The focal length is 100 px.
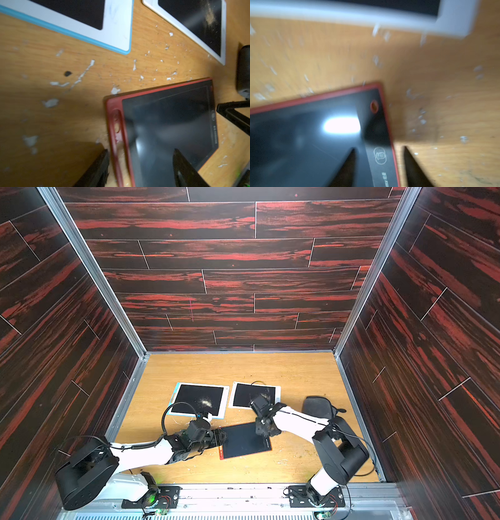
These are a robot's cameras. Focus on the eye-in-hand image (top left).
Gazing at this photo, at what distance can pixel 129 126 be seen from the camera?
0.108 m

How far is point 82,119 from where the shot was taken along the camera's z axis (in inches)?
3.64

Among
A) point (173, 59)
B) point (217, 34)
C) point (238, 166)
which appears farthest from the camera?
point (238, 166)

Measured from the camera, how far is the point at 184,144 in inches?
5.88

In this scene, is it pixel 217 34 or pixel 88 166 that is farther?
pixel 217 34

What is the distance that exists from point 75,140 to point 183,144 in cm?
14.5

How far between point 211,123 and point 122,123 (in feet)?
0.662

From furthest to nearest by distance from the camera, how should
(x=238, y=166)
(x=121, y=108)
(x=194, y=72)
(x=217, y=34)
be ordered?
1. (x=238, y=166)
2. (x=217, y=34)
3. (x=194, y=72)
4. (x=121, y=108)

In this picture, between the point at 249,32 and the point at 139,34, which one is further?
the point at 249,32

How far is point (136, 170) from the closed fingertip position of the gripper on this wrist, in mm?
31

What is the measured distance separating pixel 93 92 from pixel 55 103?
2.7 cm

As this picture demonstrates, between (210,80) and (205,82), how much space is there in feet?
0.066

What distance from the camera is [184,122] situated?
0.151m

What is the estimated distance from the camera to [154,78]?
128mm

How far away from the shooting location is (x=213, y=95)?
200mm

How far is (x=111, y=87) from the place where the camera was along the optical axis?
0.104 meters

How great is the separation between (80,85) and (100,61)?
2.6cm

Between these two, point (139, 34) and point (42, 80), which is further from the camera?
point (139, 34)

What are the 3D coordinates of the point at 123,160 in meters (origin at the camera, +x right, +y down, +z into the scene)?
(0.000, 0.065, 0.108)

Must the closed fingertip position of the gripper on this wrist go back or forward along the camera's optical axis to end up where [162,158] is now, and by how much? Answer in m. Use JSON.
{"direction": "forward", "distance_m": 0.034}

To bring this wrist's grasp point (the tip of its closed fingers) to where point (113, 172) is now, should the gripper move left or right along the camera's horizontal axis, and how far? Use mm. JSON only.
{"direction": "left", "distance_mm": 23}

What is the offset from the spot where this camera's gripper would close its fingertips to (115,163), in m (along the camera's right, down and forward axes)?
(-0.021, 0.012, 0.009)

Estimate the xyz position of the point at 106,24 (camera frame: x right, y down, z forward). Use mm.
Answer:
(-16, -59, 100)

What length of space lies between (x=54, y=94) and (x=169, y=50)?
14.2cm

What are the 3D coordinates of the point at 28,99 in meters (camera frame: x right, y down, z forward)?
(-0.063, 0.004, 0.079)

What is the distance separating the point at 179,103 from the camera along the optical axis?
0.479ft

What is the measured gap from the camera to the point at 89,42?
0.314 feet
